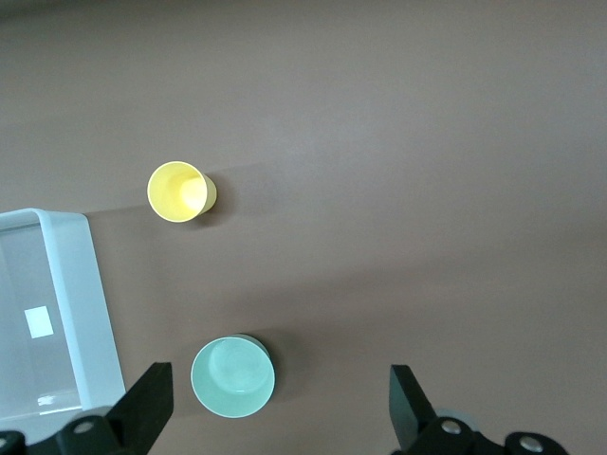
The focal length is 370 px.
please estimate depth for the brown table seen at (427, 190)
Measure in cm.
It's roughly 53.1 centimetres from the lens.

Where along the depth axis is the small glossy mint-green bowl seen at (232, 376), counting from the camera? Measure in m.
0.573 metres from the camera.

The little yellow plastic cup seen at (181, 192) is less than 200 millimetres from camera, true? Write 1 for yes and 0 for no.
0

